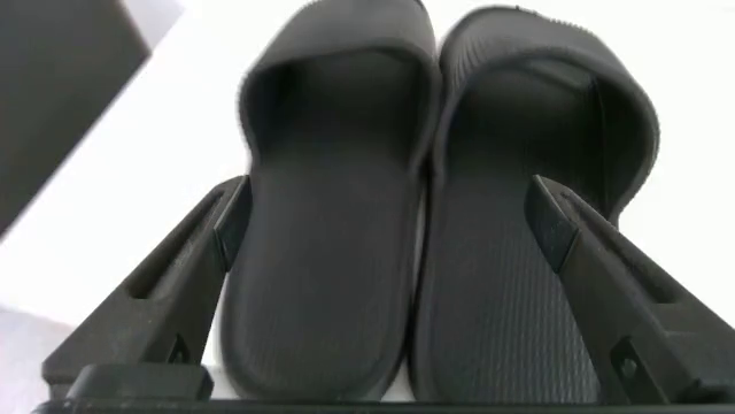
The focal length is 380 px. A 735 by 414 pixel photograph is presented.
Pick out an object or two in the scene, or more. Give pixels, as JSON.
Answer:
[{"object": "black slippers", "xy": [334, 230]}]

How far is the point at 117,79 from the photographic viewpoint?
1.622 ft
